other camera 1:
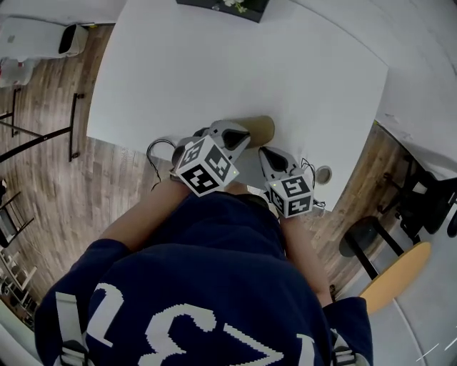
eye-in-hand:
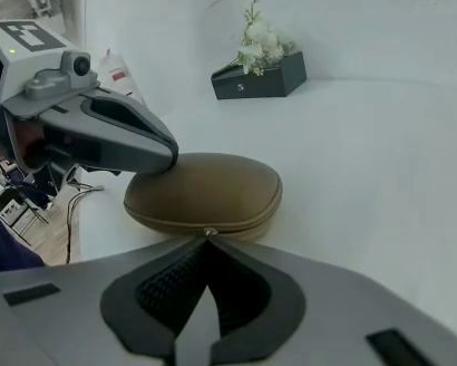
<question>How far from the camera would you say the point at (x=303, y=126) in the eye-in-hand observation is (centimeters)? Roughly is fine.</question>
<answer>25</answer>
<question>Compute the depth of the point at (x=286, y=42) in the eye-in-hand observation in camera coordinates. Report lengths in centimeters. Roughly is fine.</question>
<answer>35</answer>
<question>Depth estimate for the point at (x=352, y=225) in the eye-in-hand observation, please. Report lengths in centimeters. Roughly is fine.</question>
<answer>13</answer>
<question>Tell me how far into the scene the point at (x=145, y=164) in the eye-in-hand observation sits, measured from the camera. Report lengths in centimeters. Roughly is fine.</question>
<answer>11</answer>
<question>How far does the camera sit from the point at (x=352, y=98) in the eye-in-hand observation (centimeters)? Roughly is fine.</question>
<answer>26</answer>
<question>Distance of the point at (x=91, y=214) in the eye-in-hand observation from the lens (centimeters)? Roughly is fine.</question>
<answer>24</answer>
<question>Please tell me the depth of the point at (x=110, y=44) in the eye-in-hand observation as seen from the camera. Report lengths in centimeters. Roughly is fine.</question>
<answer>108</answer>
